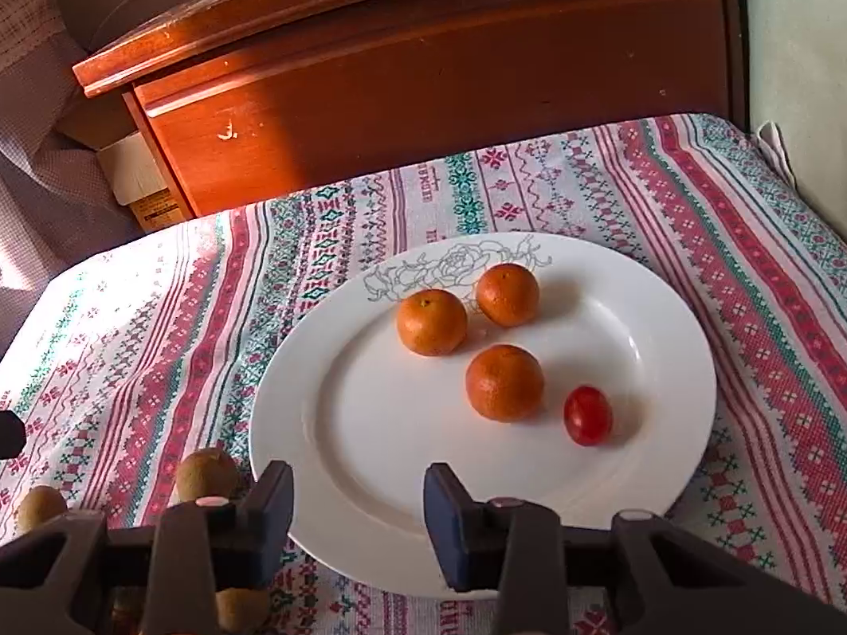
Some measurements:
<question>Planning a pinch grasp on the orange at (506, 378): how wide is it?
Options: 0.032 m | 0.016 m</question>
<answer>0.032 m</answer>
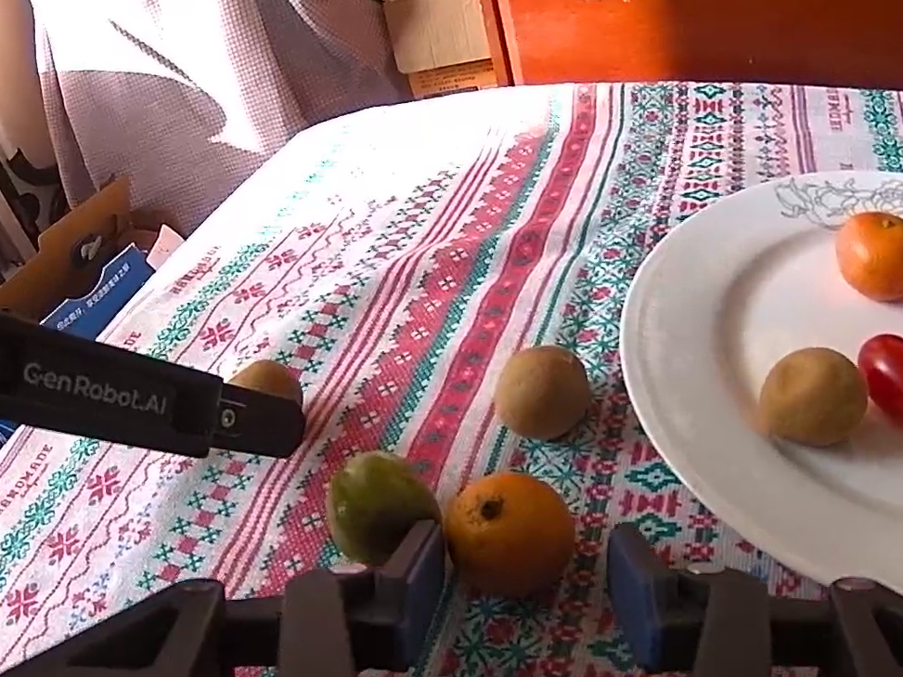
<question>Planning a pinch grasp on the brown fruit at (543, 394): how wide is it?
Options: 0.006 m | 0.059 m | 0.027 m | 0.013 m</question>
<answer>0.027 m</answer>
